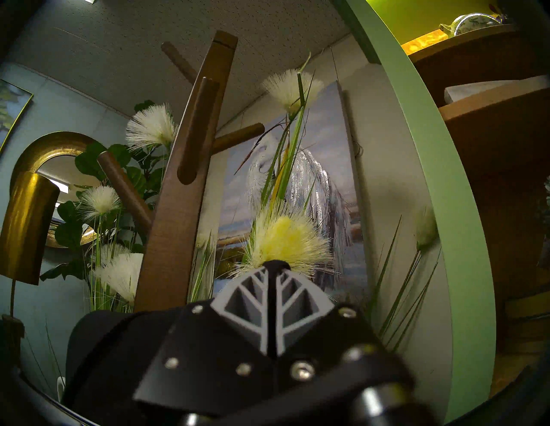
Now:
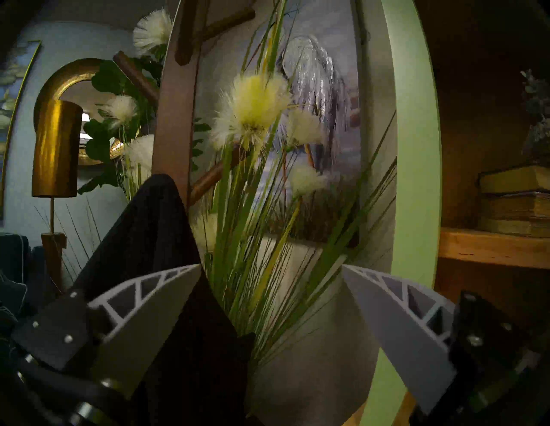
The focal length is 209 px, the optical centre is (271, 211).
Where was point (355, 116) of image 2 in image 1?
[356, 230]
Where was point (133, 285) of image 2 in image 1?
on the gripper
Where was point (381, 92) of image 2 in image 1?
[379, 207]
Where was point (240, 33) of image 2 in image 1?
hidden
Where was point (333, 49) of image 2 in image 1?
[325, 160]
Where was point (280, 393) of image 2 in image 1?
out of view
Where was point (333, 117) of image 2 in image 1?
[331, 230]
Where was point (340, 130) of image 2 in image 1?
[341, 245]
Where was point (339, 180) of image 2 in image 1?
[344, 300]
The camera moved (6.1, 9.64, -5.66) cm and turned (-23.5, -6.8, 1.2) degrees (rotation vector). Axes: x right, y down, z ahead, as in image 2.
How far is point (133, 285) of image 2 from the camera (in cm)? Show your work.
Match in image 1: it moves with the camera, so can't triangulate
Estimated depth ≈ 7.2 cm
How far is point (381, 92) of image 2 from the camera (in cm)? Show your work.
Match in image 1: (379, 207)
Lens distortion: too large to triangulate
Estimated depth ≈ 54.3 cm
